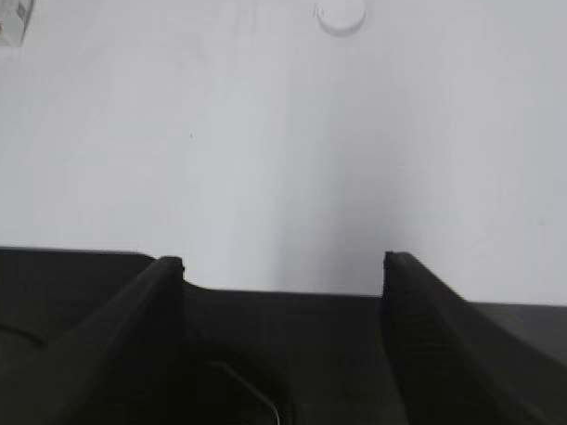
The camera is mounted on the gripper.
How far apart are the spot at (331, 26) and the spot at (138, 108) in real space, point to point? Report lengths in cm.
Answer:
16.9 centimeters
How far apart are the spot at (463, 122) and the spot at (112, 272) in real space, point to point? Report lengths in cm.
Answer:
28.6 centimeters
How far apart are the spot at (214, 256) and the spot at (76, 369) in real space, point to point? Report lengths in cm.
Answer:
26.4 centimeters
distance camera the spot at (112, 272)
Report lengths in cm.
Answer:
33.7 centimeters
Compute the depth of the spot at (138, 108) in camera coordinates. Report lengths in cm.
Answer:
36.1 centimeters
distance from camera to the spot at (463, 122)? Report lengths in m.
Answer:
0.347 meters
